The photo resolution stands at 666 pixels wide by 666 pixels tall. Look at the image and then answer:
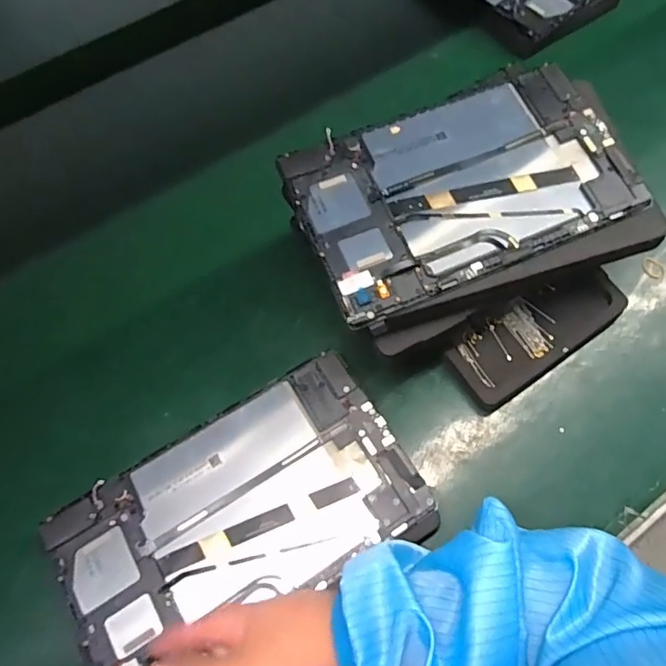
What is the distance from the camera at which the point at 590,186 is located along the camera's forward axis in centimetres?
35.7

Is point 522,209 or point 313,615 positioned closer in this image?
point 313,615

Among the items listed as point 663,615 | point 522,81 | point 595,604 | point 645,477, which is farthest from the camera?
point 522,81

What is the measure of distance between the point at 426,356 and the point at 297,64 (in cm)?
45.4

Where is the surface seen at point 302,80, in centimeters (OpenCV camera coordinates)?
(-3.0, -32.0, 68.8)

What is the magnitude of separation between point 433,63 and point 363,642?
0.551 metres

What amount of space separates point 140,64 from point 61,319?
29.9cm

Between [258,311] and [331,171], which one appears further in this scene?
[258,311]

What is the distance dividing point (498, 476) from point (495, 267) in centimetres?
16.4

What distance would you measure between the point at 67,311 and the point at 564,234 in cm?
44.7

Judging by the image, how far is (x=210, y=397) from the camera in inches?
17.98

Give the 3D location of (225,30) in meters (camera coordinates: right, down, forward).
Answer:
(-0.112, -0.340, 0.628)

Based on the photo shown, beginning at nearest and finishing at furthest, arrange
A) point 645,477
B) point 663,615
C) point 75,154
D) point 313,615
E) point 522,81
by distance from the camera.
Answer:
point 663,615 → point 313,615 → point 645,477 → point 522,81 → point 75,154

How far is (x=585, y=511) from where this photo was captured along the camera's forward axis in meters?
0.356

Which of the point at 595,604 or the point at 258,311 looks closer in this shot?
the point at 595,604

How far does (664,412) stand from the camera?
375mm

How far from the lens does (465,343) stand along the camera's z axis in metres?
0.413

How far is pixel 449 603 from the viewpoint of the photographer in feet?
0.857

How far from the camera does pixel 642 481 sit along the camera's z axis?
0.354 metres

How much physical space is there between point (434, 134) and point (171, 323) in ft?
0.939

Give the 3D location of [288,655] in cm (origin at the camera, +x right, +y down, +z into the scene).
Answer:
(-2.1, 17.1, 27.4)

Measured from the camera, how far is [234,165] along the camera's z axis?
55.1cm

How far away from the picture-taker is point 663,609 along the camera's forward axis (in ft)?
0.706
